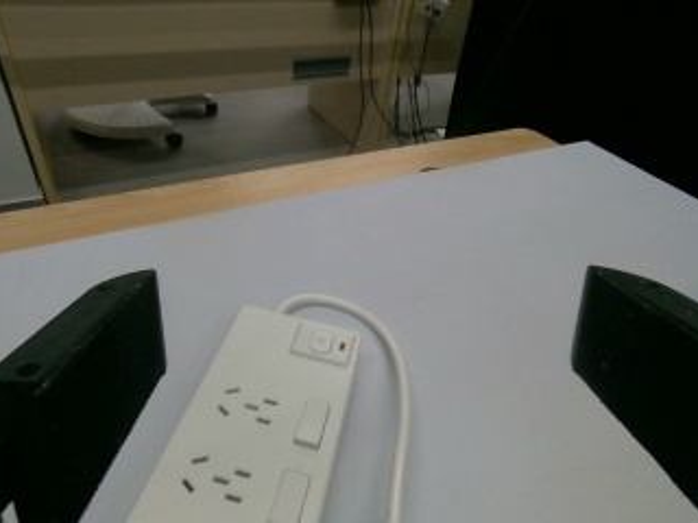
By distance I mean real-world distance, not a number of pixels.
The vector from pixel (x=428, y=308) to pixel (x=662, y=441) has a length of 30.3 centimeters.
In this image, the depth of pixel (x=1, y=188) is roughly 123.9 centimeters.
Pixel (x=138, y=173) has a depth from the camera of 157.8 centimeters.
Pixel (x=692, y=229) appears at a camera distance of 52.9 centimeters.
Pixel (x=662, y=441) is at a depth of 8.0 centimeters.
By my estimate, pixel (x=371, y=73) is 162.4 centimeters from the camera.
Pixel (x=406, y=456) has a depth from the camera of 28.0 centimeters.
